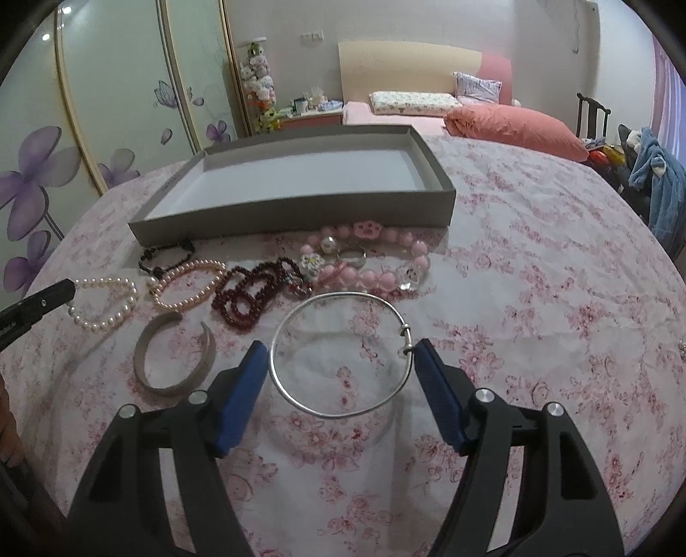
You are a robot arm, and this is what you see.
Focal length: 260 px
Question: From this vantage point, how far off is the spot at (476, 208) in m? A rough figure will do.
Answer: The camera is 0.22 m from the spot at (476, 208).

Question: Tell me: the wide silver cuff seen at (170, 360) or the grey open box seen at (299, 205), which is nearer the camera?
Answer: It's the wide silver cuff.

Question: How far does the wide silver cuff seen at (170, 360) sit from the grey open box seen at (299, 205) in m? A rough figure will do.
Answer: roughly 0.15 m

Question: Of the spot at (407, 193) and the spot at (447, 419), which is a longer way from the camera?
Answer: The spot at (407, 193) is farther.

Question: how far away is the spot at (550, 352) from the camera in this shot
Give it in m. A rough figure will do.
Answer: It's roughly 0.12 m from the lens.

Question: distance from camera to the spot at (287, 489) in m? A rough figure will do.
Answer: About 0.09 m.

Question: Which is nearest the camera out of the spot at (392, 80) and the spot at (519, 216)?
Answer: That would be the spot at (519, 216).

